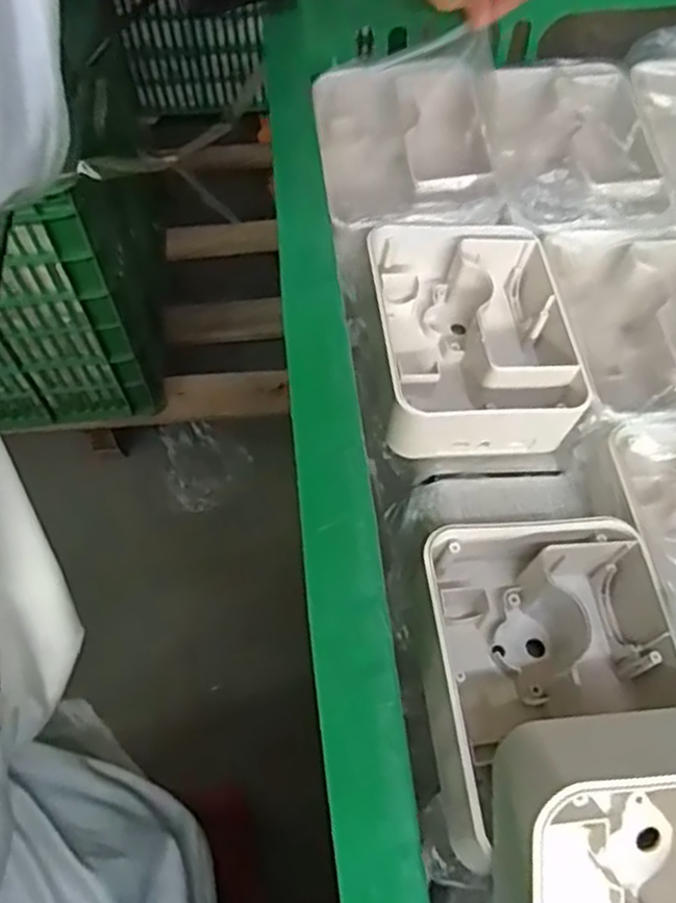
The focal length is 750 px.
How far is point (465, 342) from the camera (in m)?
0.377
